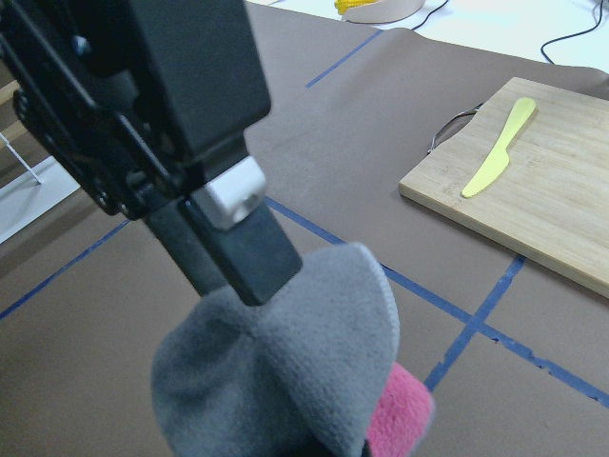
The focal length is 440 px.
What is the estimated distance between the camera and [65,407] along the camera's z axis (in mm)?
397

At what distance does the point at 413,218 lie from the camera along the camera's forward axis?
0.46 m

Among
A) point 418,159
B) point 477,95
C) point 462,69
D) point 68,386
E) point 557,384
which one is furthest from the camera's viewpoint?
point 462,69

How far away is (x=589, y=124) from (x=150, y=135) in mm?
502

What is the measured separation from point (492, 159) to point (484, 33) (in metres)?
0.54

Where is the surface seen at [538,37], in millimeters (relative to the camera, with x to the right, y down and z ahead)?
(438, -357, 827)

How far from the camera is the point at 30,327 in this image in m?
0.47

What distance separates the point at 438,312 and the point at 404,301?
0.03m

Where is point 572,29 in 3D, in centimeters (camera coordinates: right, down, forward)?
(50.2, -37.3, 82.5)

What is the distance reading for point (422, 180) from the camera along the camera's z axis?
47.4 centimetres

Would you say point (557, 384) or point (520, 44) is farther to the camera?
point (520, 44)

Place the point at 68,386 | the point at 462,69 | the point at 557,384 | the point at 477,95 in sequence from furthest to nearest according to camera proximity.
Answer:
the point at 462,69, the point at 477,95, the point at 68,386, the point at 557,384

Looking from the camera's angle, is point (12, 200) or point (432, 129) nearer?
point (432, 129)

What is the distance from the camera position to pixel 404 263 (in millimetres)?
426

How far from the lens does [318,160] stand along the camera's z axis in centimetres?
55.7

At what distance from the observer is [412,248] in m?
0.44

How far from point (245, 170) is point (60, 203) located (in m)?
0.55

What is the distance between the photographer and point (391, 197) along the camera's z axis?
0.49 metres

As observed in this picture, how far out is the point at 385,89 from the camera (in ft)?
2.08

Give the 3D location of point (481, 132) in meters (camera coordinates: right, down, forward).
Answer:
(0.201, -0.108, 0.505)

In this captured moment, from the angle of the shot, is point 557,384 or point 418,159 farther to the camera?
point 418,159

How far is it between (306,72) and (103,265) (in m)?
0.43

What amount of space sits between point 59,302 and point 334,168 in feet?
1.15
